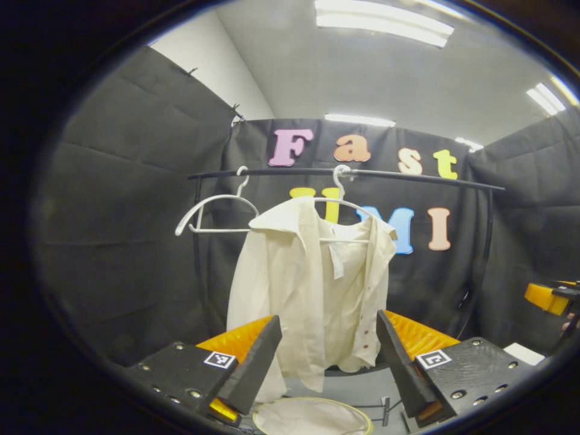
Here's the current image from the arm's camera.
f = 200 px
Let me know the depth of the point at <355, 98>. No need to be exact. Approx. 227 cm.
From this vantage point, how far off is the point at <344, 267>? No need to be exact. Approx. 48 cm.
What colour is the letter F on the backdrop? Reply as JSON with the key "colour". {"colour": "pink"}
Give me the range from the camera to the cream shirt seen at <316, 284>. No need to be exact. Approx. 36 cm.
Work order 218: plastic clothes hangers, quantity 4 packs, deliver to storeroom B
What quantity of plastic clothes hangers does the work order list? 4 packs
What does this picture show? A fisheye view past two gripper jaws shows a cream shirt on a hanger and an empty white hanger on a dark rail, with colourful letters on a black backdrop.
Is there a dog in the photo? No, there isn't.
